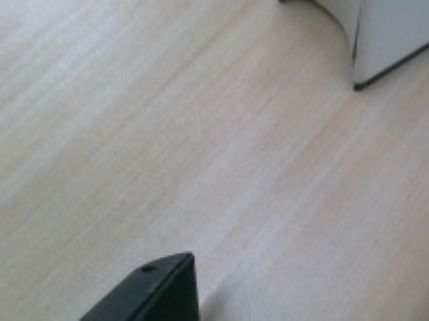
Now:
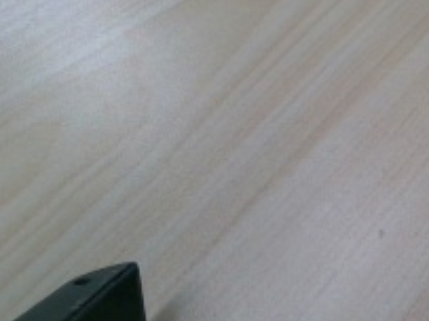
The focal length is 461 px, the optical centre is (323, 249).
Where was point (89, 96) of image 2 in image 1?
out of view
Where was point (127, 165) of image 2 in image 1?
[95, 18]
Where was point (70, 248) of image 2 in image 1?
[51, 82]
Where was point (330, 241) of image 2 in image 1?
[266, 77]
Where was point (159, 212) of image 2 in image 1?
[125, 55]
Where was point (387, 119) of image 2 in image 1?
out of view
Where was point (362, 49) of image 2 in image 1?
out of view
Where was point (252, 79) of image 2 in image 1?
out of view
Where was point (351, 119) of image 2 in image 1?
out of view
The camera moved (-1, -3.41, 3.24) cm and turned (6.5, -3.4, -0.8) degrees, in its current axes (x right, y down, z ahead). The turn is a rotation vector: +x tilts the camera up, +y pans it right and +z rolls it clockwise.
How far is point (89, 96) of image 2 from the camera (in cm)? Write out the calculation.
In image 1: out of view, so can't triangulate
Estimated depth ≈ 13.3 cm
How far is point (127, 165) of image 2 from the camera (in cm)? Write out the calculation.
In image 1: (95, 18)
Lens distortion: small
With the camera's turn undone = (95, 18) rotated by (-6.5, 3.4, 0.8) degrees = (141, 82)
Parallax in y = 82 − 165 = -83 px
Pixels from centre = 82 − 249 = -167 px
Depth = (focal length × move down − pixels from centre × move ahead) / parallax = (461 × (-3.41) − (-167) × 3.24) / (-83) = (-1572.01 − (-541.08)) / (-83) = -1030.93 / (-83) = 12.4 cm
